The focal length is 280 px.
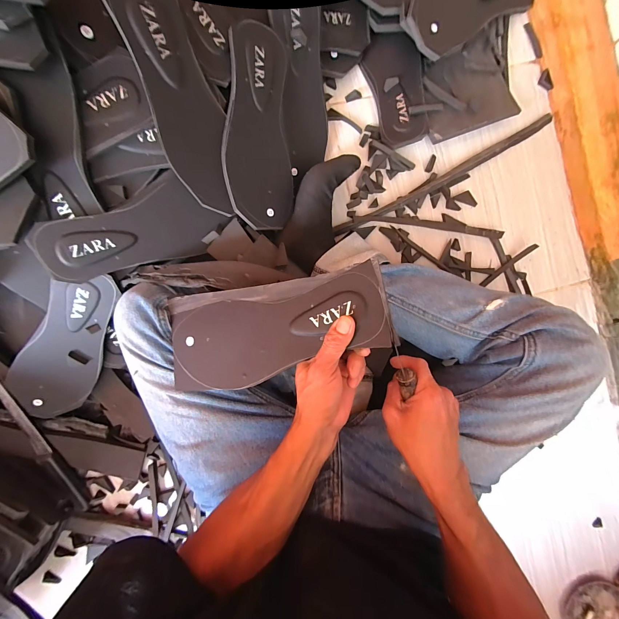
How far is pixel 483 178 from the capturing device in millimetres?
493

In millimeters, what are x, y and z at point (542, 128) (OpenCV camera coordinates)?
(410, -318, 491)

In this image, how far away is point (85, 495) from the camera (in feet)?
1.544

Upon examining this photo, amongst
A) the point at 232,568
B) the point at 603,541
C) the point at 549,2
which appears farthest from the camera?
the point at 603,541

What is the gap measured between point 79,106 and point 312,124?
0.975ft

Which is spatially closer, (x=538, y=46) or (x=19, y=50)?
(x=19, y=50)

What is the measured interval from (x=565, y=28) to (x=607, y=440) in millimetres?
720

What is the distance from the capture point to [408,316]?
38.5cm

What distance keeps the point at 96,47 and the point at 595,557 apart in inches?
44.39

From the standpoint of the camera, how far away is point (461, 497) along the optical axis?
265mm

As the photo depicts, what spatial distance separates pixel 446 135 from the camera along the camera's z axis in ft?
1.519

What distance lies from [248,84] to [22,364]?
49.5 cm

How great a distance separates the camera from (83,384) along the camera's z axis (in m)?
0.419

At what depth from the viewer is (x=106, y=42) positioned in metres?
0.326

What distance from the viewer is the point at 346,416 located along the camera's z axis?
292mm

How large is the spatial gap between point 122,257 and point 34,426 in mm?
312

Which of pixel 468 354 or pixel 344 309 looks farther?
pixel 468 354

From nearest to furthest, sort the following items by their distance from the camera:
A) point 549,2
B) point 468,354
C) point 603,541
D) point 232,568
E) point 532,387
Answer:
point 232,568 → point 532,387 → point 468,354 → point 549,2 → point 603,541

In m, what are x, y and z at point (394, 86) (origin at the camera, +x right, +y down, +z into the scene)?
(0.138, -0.363, 0.454)

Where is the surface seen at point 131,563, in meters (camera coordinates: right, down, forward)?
(-0.151, 0.216, 0.237)

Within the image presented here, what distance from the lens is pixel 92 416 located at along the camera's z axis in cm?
46.3

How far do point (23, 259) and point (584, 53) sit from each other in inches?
35.30
